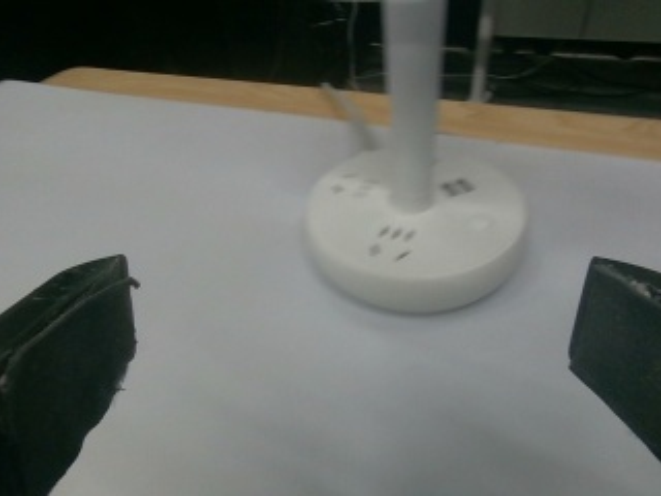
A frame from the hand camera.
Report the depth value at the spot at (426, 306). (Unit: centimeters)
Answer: 21.7 centimeters.
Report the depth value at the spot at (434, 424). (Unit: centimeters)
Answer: 18.5 centimeters.
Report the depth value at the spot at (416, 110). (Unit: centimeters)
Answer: 20.0 centimeters.
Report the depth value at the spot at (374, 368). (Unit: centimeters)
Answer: 20.6 centimeters.
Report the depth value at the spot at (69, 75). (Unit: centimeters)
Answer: 59.0 centimeters.
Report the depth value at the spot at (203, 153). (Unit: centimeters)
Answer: 36.5 centimeters.
